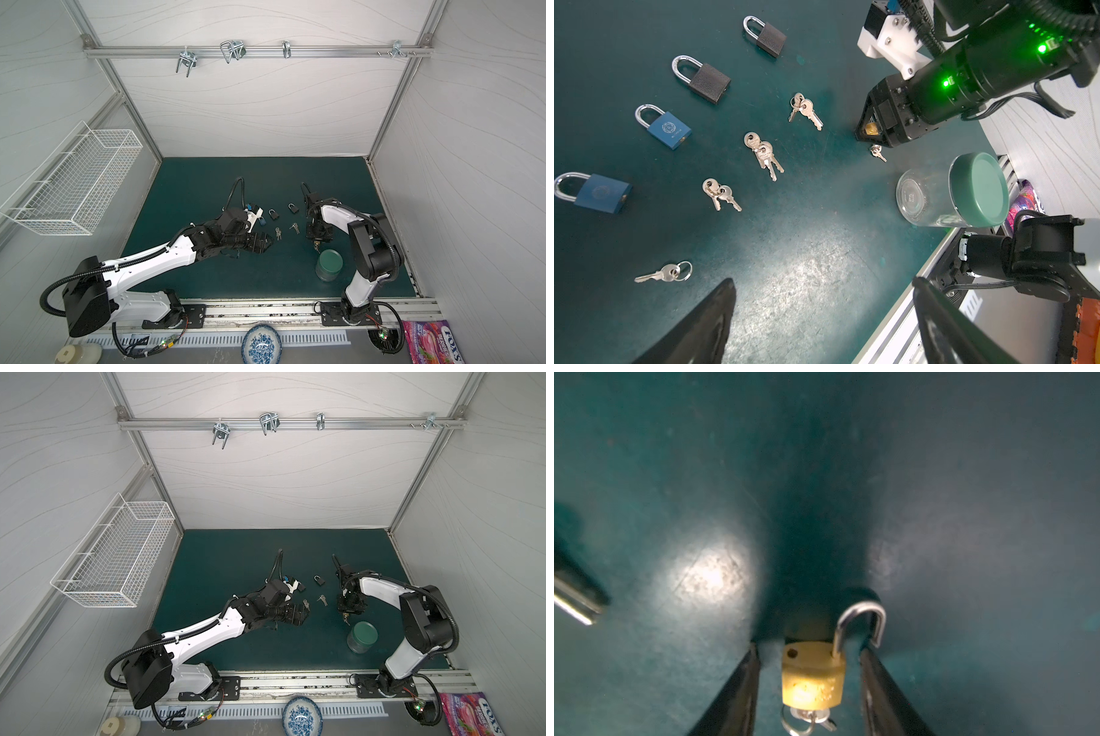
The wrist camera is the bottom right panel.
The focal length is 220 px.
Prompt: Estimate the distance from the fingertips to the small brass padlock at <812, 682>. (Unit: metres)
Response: around 0.011 metres

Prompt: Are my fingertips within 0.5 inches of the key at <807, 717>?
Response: no

